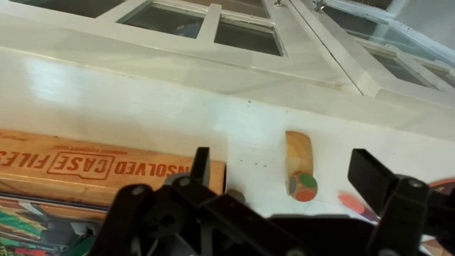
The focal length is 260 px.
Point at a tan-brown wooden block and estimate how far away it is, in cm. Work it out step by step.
Location: (299, 151)
Opposite edges: (300, 132), (302, 201)
Span in pixels = √((302 - 300)² + (201 - 132)²) = 69 px
Physical span ≈ 6.2 cm
Depth = focal length × physical span / span in pixels = 260 × 6.2 / 69 = 23.4 cm
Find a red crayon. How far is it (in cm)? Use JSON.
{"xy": [350, 202], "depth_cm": 29.0}
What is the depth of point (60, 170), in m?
0.219
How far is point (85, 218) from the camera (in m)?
0.229
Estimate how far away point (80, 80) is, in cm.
21.4
